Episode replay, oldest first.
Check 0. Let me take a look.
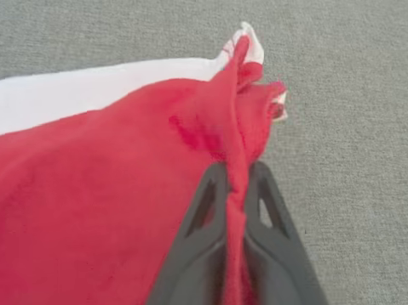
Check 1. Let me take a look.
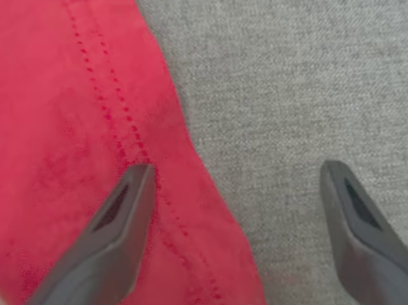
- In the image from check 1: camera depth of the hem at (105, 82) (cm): 11.8
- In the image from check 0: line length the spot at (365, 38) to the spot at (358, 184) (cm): 12.3
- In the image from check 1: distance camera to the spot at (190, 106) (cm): 11.6
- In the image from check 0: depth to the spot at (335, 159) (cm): 22.5
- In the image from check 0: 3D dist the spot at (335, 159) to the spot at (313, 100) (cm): 4.2
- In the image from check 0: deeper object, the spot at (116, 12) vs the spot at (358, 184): spot at (116, 12)
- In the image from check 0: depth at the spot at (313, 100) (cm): 24.5
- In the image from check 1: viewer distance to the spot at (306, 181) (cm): 10.7
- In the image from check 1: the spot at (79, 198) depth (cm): 10.9
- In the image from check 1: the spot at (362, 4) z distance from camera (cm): 11.9
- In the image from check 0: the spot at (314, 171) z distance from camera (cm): 21.9
